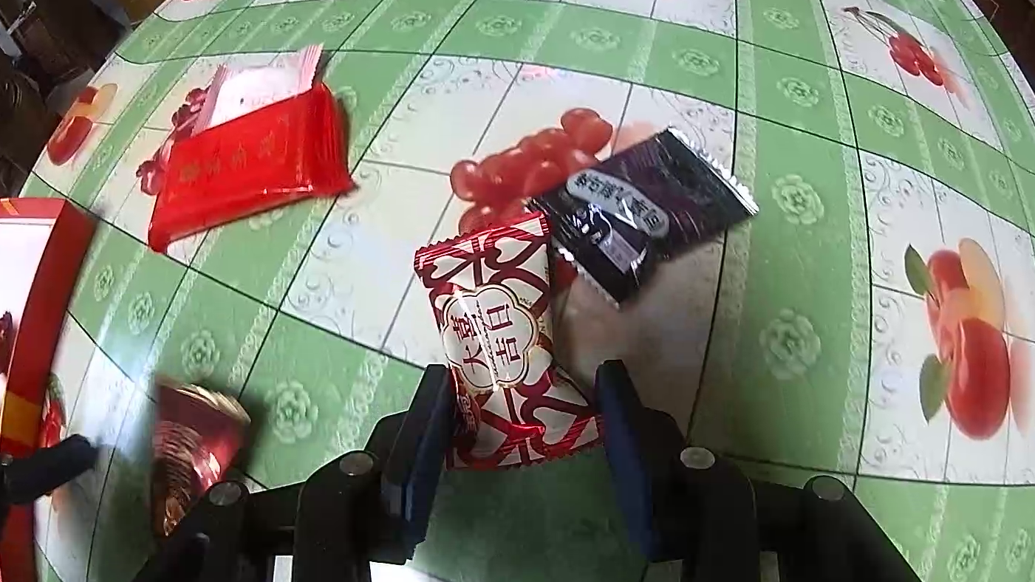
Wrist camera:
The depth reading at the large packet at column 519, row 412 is 113 millimetres.
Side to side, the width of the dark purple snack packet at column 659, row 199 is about 37 millimetres.
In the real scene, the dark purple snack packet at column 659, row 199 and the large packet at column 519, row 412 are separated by 74 millimetres, point to point.
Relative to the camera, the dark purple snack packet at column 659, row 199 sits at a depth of 133 millimetres.
